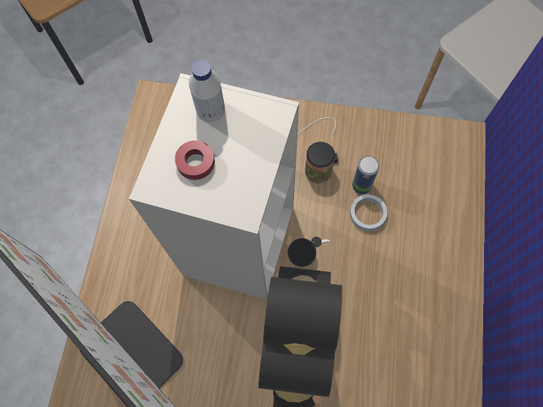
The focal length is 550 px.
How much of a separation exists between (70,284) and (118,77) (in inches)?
38.57

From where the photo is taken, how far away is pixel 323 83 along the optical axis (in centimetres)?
255.6

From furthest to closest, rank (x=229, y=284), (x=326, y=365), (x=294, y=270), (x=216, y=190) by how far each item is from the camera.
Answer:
1. (x=229, y=284)
2. (x=294, y=270)
3. (x=216, y=190)
4. (x=326, y=365)

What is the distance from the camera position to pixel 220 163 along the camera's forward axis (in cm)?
94.6

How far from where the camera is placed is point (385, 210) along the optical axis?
1453 millimetres

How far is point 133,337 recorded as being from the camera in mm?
1360

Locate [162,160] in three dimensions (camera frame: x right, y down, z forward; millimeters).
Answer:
(-187, -74, 950)

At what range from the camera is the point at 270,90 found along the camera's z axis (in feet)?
8.356

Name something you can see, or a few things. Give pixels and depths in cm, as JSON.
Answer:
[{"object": "bottle", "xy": [206, 92], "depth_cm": 89.1}, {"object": "can", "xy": [319, 161], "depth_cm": 141.2}, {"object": "monitor", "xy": [89, 329], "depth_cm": 109.1}]

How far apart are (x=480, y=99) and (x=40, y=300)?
7.098ft

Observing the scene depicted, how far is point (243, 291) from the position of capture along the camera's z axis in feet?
4.569

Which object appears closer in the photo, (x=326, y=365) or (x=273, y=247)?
(x=326, y=365)

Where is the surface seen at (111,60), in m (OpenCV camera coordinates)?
(-0.752, -0.672, 2.621)

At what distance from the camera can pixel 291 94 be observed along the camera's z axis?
253.9cm

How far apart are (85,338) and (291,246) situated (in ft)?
1.876

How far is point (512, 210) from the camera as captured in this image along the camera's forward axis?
49.90 inches

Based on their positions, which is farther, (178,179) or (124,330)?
(124,330)

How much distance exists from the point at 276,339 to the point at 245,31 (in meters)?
2.086
